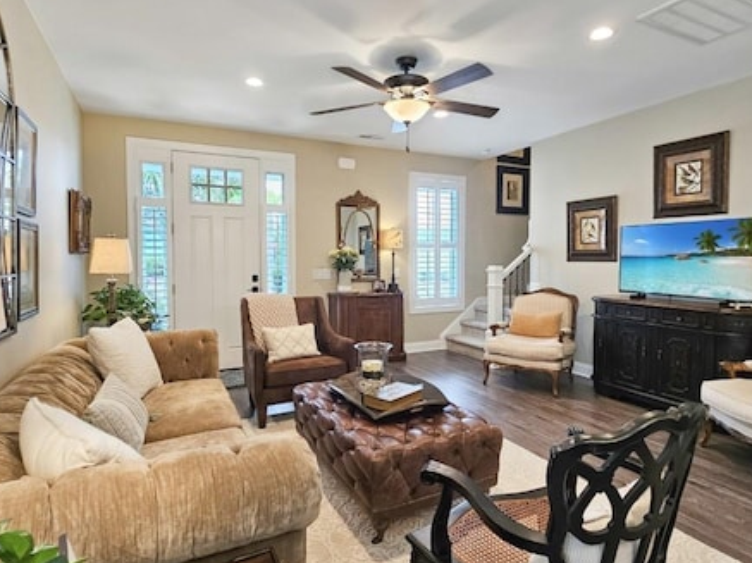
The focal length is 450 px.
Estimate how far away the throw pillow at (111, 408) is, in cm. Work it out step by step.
Opposite edges: (86, 407), (144, 441)
Actual size ≈ 28.5 cm
Size in the image = √((144 - 86)² + (441 - 407)²) = 67 px
Depth = focal length · actual size / size in the image = 450 · 28.5 / 67 = 191.4 cm
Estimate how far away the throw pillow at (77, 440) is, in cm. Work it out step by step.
Opposite edges: (23, 409), (143, 460)
Actual size ≈ 37.4 cm
Size in the image = √((143 - 23)² + (460 - 409)²) = 130 px
Depth = focal length · actual size / size in the image = 450 · 37.4 / 130 = 129.5 cm
